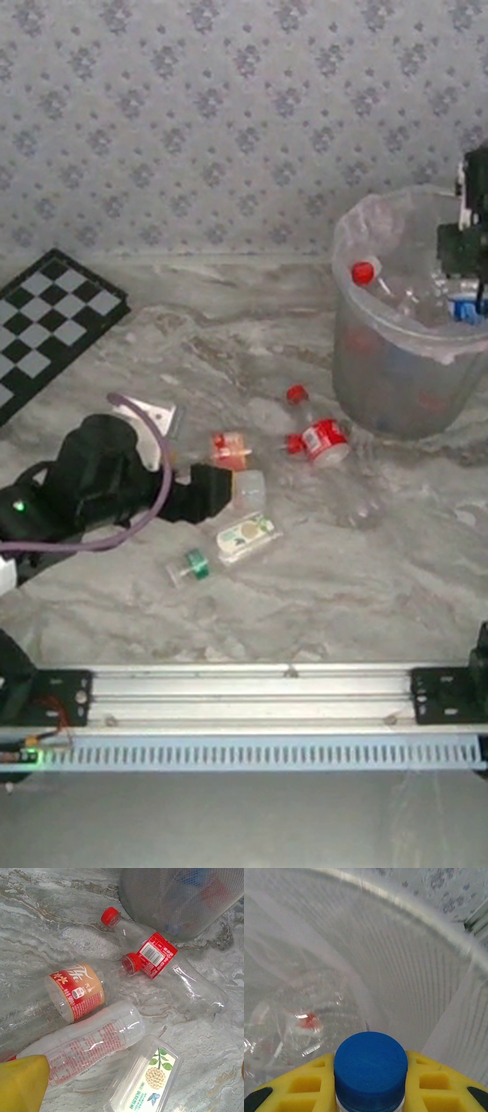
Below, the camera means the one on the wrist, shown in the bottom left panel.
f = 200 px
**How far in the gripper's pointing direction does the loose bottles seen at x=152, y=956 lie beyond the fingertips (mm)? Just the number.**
219

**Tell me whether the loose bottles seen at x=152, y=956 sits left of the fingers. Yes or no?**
no

